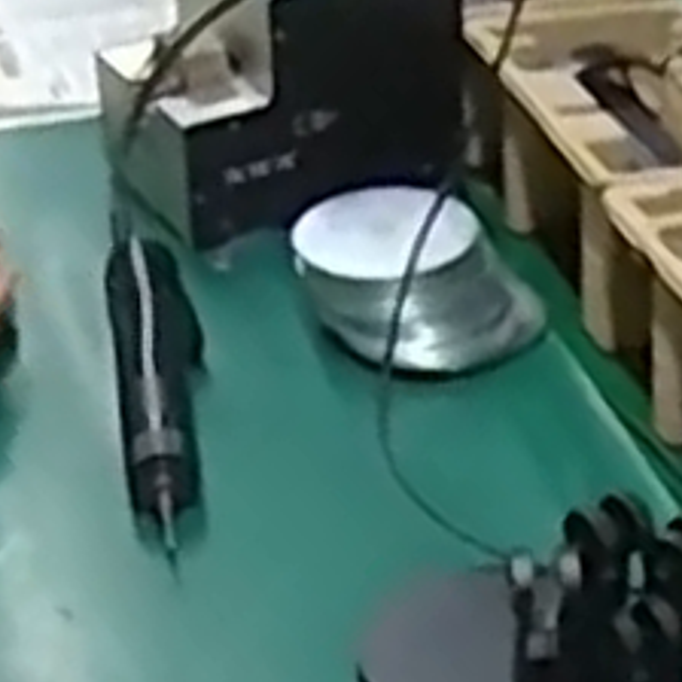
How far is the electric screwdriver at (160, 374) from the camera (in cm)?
95.9
